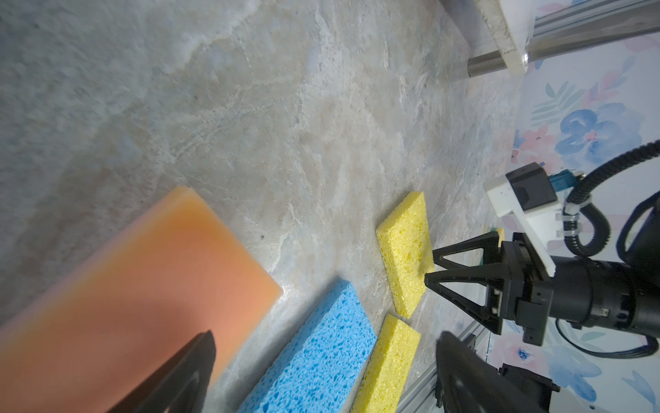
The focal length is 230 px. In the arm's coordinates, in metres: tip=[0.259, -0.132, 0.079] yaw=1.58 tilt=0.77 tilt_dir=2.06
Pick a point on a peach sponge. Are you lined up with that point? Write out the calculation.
Peach sponge: pixel (142, 285)
Spot straight below the gripper: (271, 304)
Error right in the picture ≈ -0.053 m
Error up in the picture ≈ 0.026 m
Picture right, in the arm's axes = (cos(yaw), sin(yaw)) = (cos(1.58), sin(1.58)) = (-0.009, 1.000)
Picture up, in the arm's axes = (-sin(yaw), cos(yaw)) = (-1.000, -0.009)
Move = error right · picture right + error up · picture up = -0.053 · (-0.009, 1.000) + 0.026 · (-1.000, -0.009) = (-0.026, -0.053) m
New position = tip + move = (0.259, -0.132) + (-0.026, -0.053) = (0.233, -0.185) m
Distance to move = √((-0.026)² + (-0.053)²) = 0.059 m
Lined up (within 0.02 m)? 0.059 ≥ 0.02, so no
